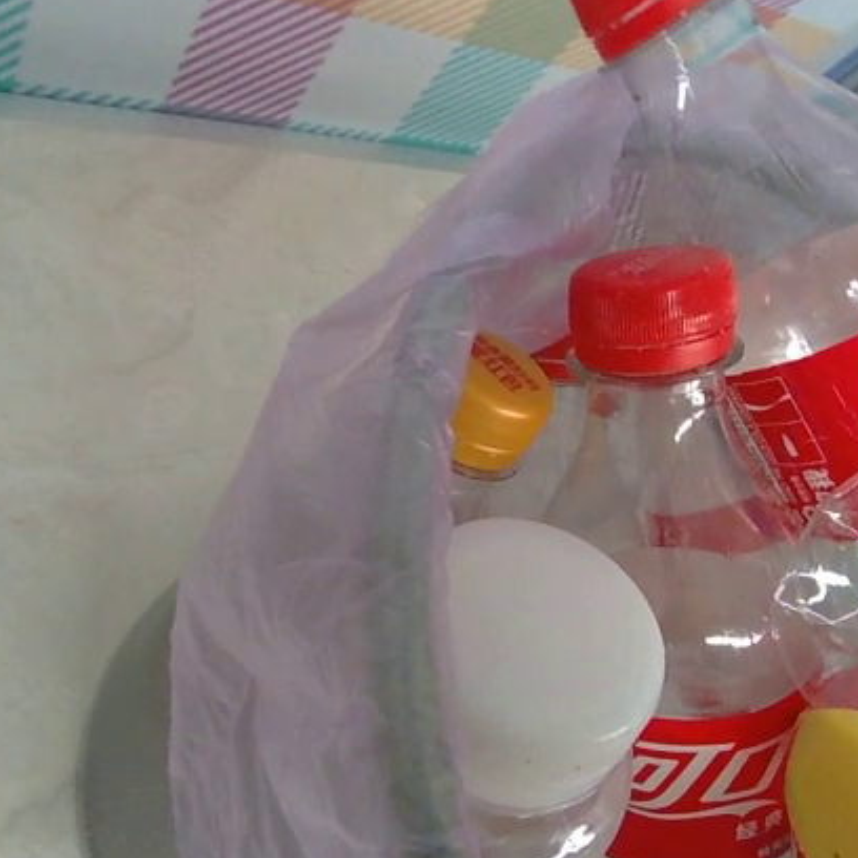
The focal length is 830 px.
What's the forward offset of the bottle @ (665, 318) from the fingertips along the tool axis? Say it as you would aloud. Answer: Eight centimetres
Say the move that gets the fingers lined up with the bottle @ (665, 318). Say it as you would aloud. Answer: Right five centimetres, up three centimetres
